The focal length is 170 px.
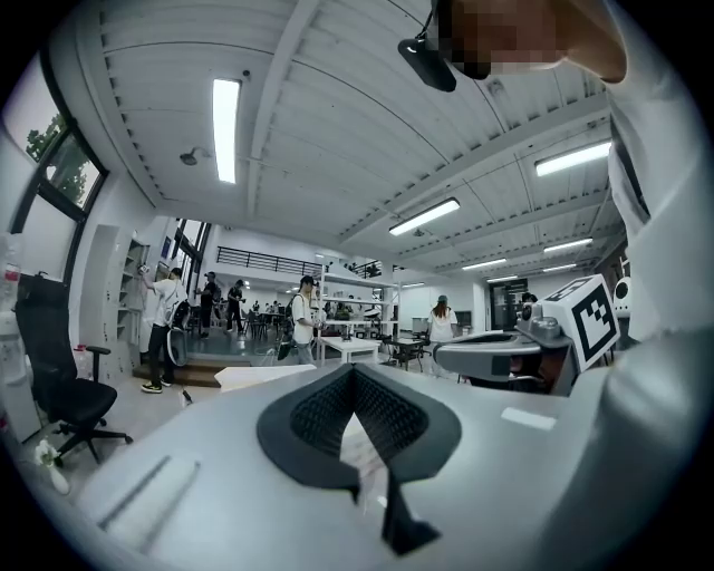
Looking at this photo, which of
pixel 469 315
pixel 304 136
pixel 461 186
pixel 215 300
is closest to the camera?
pixel 304 136

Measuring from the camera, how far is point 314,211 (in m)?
2.865

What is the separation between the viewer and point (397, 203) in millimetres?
2377

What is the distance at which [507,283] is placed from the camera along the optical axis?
149.92 inches

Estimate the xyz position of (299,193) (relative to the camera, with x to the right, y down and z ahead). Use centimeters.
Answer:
(-79.7, -135.6, 235.6)

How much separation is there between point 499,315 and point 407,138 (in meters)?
5.196

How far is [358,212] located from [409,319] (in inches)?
142.52

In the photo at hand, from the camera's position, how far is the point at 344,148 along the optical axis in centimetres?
158.3

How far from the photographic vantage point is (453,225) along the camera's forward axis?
9.979ft

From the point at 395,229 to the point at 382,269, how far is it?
1.823m

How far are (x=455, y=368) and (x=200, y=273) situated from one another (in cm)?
619.7

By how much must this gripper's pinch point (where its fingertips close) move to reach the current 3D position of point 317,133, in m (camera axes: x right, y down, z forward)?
(-0.355, -1.577, 1.262)

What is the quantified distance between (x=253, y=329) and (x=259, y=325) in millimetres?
213

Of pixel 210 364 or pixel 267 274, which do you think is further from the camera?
pixel 267 274

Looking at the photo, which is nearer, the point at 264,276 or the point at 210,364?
the point at 210,364

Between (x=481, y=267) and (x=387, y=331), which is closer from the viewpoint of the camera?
(x=387, y=331)

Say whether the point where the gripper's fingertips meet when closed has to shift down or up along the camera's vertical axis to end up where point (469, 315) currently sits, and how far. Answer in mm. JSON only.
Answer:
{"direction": "down", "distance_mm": 940}

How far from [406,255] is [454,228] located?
1647 millimetres

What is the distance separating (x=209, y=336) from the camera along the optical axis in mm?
3325

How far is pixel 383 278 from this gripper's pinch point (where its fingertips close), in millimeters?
4342

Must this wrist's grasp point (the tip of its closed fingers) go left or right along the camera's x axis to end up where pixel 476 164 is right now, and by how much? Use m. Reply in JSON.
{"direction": "right", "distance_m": 1.387}

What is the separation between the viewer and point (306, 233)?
344.5 centimetres

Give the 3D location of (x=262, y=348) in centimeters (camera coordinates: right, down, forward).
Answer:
(-202.0, 154.9, 341.4)

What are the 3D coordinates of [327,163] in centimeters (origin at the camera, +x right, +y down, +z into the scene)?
(-29.0, -144.4, 179.2)

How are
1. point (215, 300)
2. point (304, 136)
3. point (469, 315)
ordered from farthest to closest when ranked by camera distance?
point (469, 315) → point (215, 300) → point (304, 136)

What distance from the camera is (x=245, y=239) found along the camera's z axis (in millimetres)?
4510

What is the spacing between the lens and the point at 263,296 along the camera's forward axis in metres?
4.714
